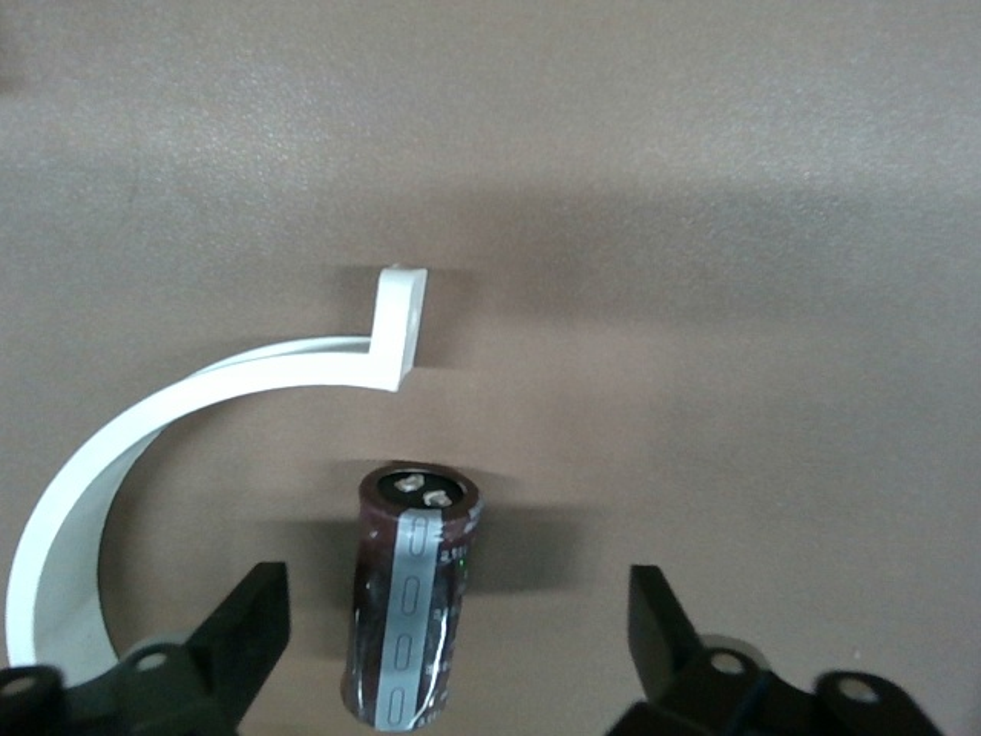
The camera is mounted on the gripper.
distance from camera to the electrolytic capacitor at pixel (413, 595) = 13.8 centimeters
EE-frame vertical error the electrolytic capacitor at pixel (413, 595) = up 1.3 centimeters
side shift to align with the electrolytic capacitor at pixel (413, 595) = left 0.9 centimeters
